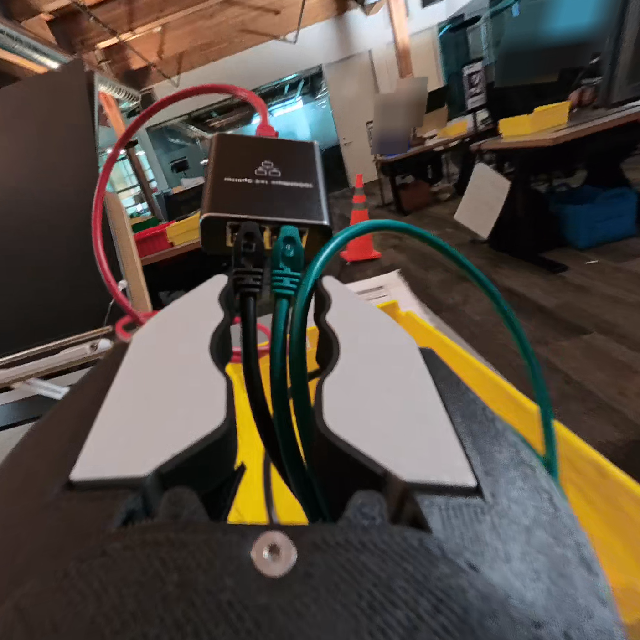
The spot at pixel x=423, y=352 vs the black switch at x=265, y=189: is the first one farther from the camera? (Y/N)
N
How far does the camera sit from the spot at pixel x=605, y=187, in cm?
242.6 cm
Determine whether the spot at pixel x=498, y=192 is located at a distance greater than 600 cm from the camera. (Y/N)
N
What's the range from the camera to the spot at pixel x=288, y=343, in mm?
127 mm
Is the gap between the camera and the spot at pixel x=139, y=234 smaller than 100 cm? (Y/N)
N
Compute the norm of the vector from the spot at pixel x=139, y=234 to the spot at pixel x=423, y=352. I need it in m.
2.140 m
